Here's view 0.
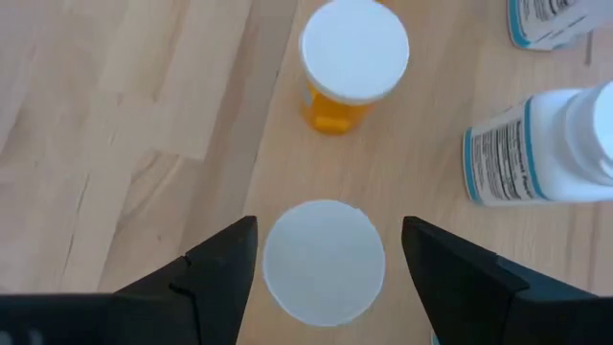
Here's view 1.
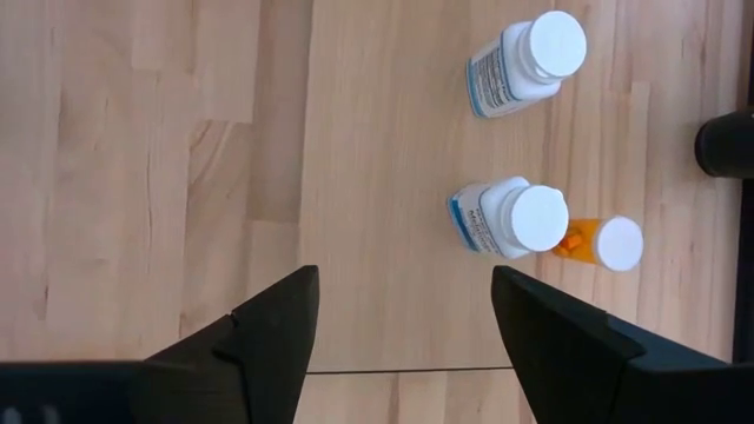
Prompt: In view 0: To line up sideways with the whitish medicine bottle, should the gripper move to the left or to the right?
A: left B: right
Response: B

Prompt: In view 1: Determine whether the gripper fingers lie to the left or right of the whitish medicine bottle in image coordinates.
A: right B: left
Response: B

